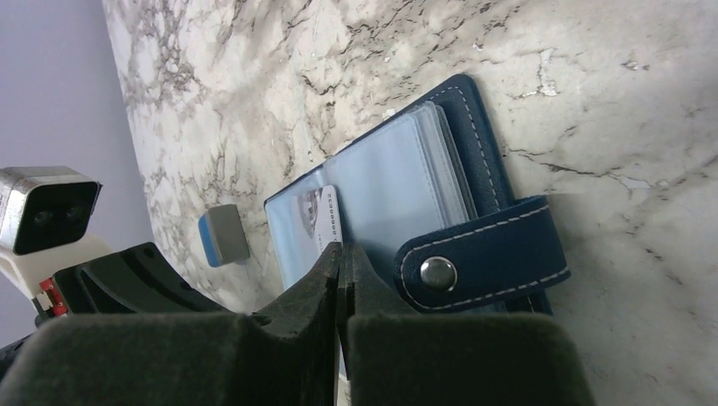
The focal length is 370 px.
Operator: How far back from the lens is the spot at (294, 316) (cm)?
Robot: 7.5 cm.
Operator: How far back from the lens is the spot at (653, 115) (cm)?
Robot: 7.9 cm.
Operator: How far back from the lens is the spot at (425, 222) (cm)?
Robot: 12.2 cm.
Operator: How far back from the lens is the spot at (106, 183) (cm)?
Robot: 58.6 cm.
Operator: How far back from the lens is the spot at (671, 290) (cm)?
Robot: 8.2 cm.
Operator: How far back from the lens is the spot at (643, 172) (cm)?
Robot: 8.2 cm.
